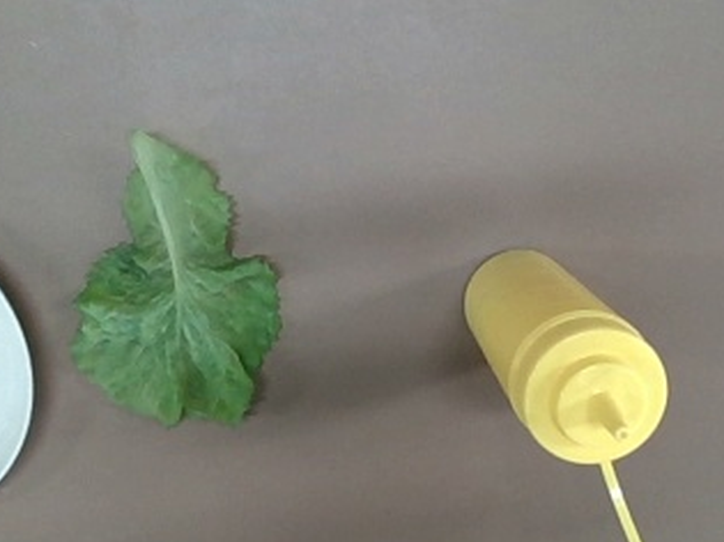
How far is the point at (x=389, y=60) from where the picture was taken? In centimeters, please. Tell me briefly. Looking through the camera, the point at (x=389, y=60) is about 49.6 cm away.
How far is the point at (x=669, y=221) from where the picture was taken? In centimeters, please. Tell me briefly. Looking through the camera, the point at (x=669, y=221) is about 52.1 cm away.
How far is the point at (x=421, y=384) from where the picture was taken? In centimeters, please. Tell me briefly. Looking through the camera, the point at (x=421, y=384) is about 53.8 cm away.
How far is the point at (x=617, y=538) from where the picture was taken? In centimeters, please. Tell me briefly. Looking through the camera, the point at (x=617, y=538) is about 56.4 cm away.
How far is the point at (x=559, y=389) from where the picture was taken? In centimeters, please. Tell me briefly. Looking through the camera, the point at (x=559, y=389) is about 36.3 cm away.
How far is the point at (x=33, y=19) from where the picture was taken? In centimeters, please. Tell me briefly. Looking through the camera, the point at (x=33, y=19) is about 48.5 cm away.
